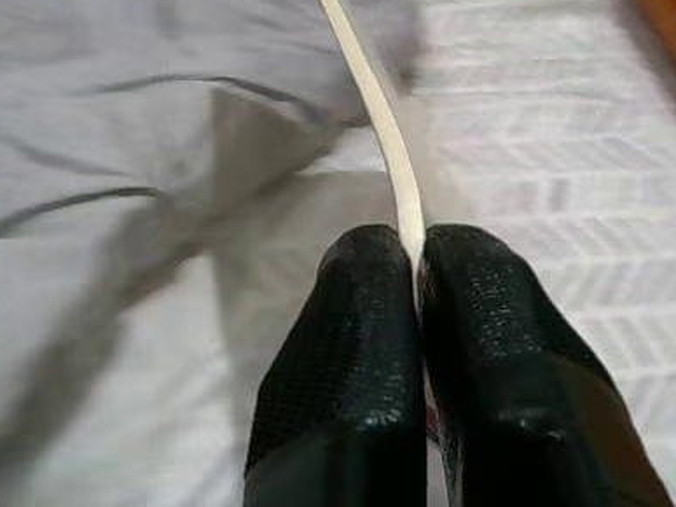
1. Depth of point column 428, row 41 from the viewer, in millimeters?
around 561 millimeters
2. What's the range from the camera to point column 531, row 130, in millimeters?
around 496 millimeters
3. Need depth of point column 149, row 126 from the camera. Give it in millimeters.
around 371 millimeters
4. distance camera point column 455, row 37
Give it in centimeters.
around 56.7 centimeters
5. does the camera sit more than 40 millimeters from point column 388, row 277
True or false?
true
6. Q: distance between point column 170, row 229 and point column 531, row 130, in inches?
around 10.8 inches
